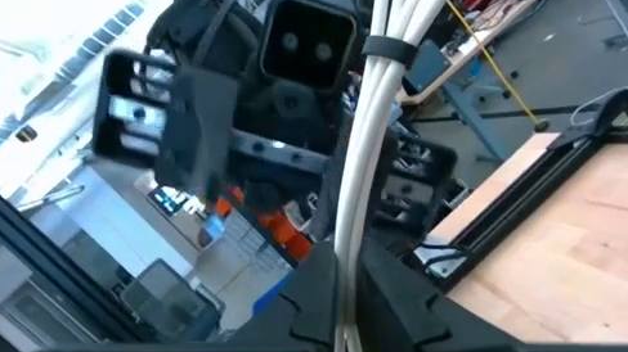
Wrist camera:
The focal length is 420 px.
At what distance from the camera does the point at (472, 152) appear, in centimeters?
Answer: 312.5 centimeters
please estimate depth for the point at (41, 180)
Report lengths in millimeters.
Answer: 3889 millimeters
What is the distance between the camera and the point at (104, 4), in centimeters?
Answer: 381.1 centimeters
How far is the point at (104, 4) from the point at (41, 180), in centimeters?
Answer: 177.6 centimeters
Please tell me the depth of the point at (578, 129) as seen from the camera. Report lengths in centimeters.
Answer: 70.1 centimeters
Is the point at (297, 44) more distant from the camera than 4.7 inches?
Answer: yep
